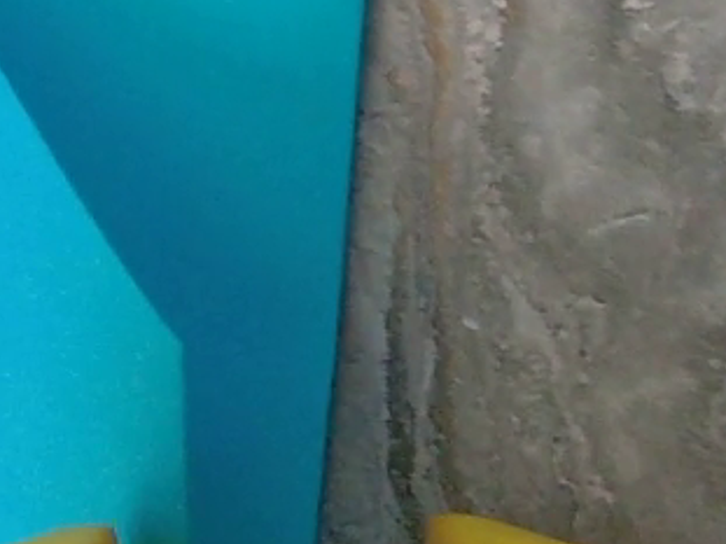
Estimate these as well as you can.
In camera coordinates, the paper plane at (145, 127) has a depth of 0.124 m.
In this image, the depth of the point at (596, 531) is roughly 0.099 m.
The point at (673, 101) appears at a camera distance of 0.097 m.
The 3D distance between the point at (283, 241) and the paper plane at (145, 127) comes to 0.027 m.
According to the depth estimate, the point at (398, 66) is 0.114 m from the camera.
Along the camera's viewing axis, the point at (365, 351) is 0.114 m out.
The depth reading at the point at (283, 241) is 0.118 m.
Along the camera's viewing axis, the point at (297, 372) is 0.116 m out.
